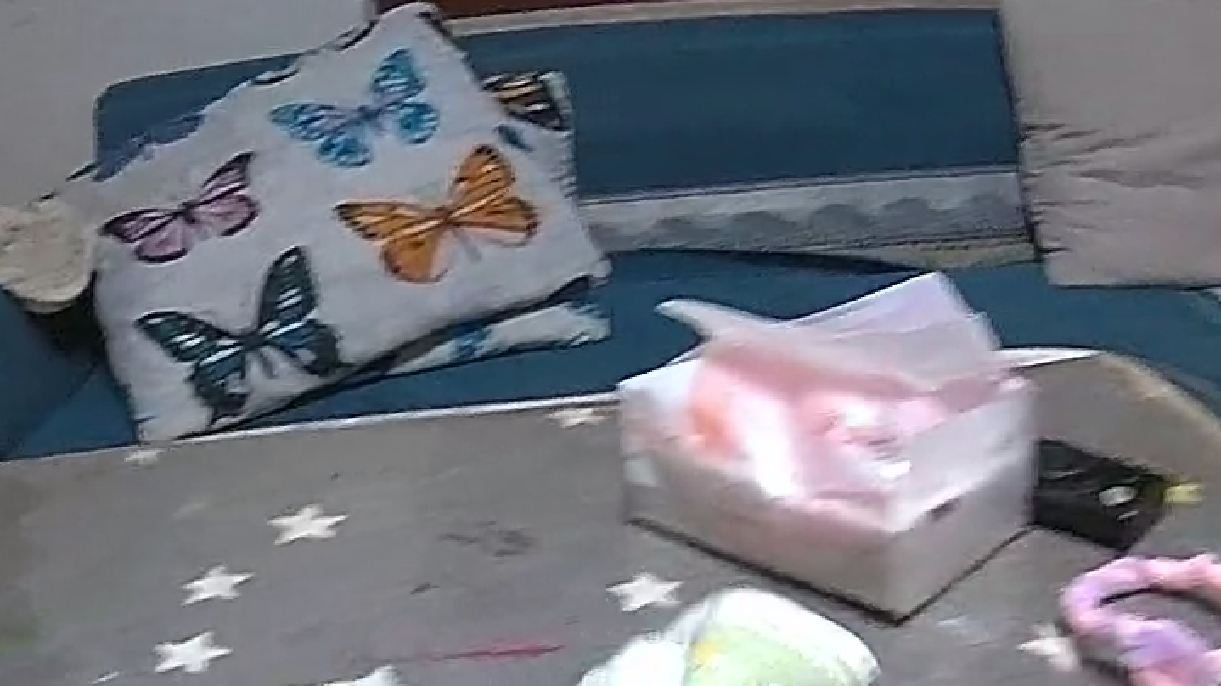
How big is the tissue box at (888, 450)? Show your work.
Real size: about 14.4 cm
Opposite edges: (625, 479), (1038, 434)
Size in pixels = sqrt((1038 - 625)^2 + (479 - 434)^2) = 415 px
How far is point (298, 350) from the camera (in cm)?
141.4
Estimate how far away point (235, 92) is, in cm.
157.9
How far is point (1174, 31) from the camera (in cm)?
165.7
